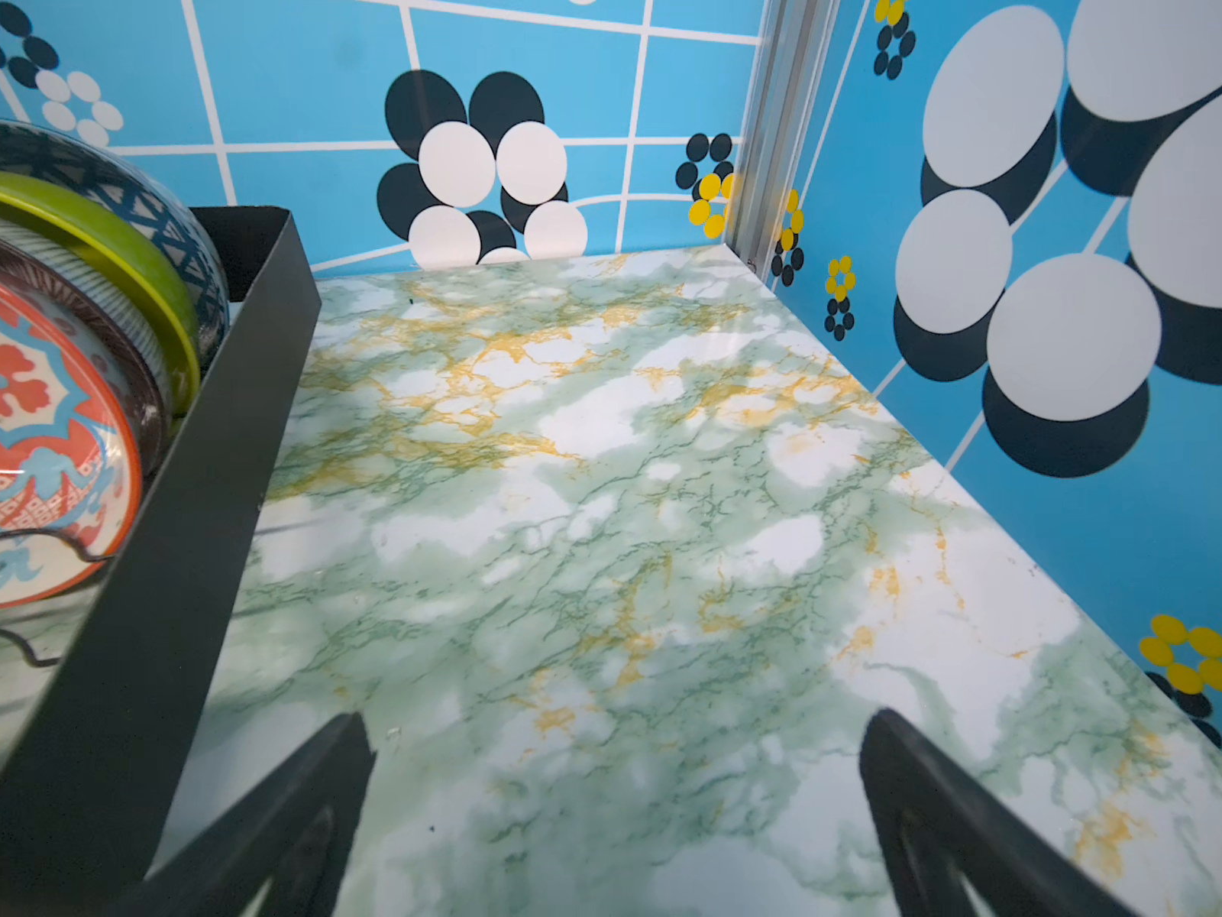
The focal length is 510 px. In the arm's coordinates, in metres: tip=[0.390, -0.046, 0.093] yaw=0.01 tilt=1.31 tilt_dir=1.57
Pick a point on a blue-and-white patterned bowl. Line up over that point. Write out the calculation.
Blue-and-white patterned bowl: pixel (19, 147)
Going straight down, the gripper lands at: (584, 858)
Gap right in the picture: about -0.226 m
Gap up in the picture: about 0.174 m
Picture right, in the arm's axes = (cos(yaw), sin(yaw)) = (cos(0.01), sin(0.01)) = (1.000, 0.010)
Picture up, in the arm's axes = (-sin(yaw), cos(yaw)) = (-0.010, 1.000)
Move = gap right * picture right + gap up * picture up = -0.226 * (1.000, 0.010) + 0.174 * (-0.010, 1.000) = (-0.228, 0.172) m
Target = tip + move = (0.390, -0.046) + (-0.228, 0.172) = (0.162, 0.126) m
Distance to move = sqrt((-0.228)^2 + 0.172^2) = 0.286 m
Lined up before the move (within 0.02 m)? 0.286 >= 0.02, so no
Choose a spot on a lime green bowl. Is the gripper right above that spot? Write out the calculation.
Lime green bowl: pixel (30, 202)
Going straight down, the gripper lands at: (584, 858)
Gap right in the picture: about -0.199 m
Gap up in the picture: about 0.141 m
Picture right, in the arm's axes = (cos(yaw), sin(yaw)) = (cos(0.01), sin(0.01)) = (1.000, 0.010)
Picture up, in the arm's axes = (-sin(yaw), cos(yaw)) = (-0.010, 1.000)
Move = gap right * picture right + gap up * picture up = -0.199 * (1.000, 0.010) + 0.141 * (-0.010, 1.000) = (-0.200, 0.139) m
Target = tip + move = (0.390, -0.046) + (-0.200, 0.139) = (0.190, 0.093) m
Distance to move = sqrt((-0.200)^2 + 0.139^2) = 0.244 m
Lined up (within 0.02 m)? 0.244 >= 0.02, so no
